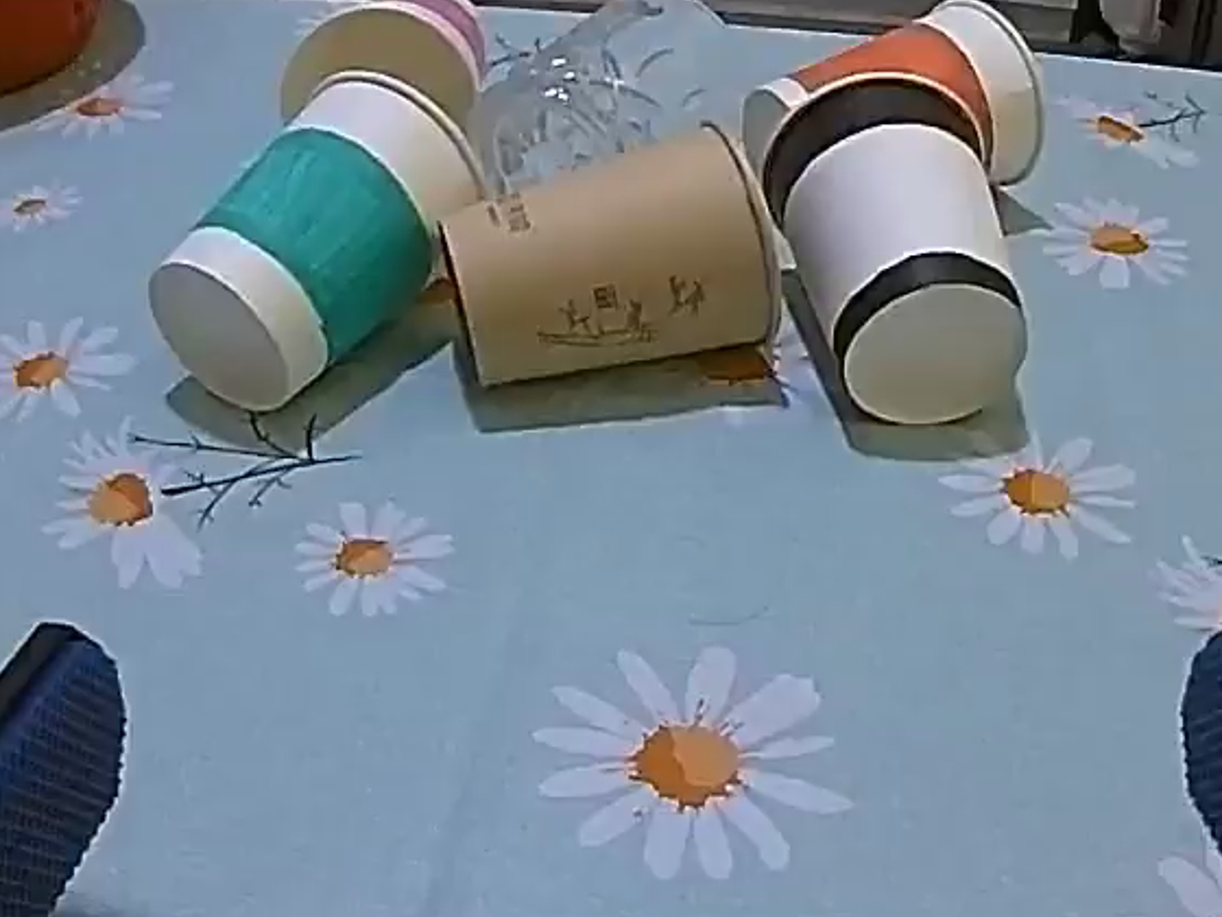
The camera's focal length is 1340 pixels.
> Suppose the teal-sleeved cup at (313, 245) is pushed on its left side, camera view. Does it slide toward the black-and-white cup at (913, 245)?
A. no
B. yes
B
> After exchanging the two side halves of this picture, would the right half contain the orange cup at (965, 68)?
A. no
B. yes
A
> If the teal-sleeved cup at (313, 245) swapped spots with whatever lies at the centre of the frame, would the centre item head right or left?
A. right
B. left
B
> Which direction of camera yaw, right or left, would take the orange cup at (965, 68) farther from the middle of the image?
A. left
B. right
A
